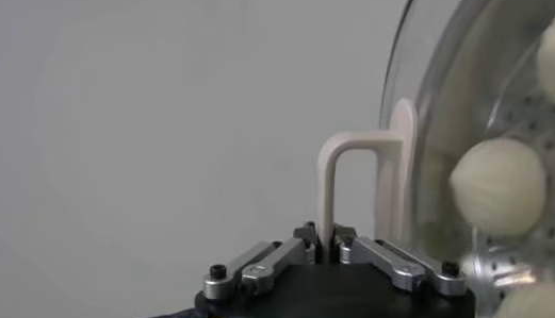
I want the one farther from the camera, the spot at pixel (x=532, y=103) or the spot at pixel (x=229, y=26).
the spot at pixel (x=229, y=26)
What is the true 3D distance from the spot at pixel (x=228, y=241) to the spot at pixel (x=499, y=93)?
18 inches
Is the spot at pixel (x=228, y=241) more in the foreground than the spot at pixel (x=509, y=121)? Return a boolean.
false
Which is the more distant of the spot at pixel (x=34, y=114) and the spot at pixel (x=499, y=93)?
the spot at pixel (x=34, y=114)
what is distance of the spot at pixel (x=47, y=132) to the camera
21 inches
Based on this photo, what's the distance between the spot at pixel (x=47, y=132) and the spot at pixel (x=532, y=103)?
24 inches
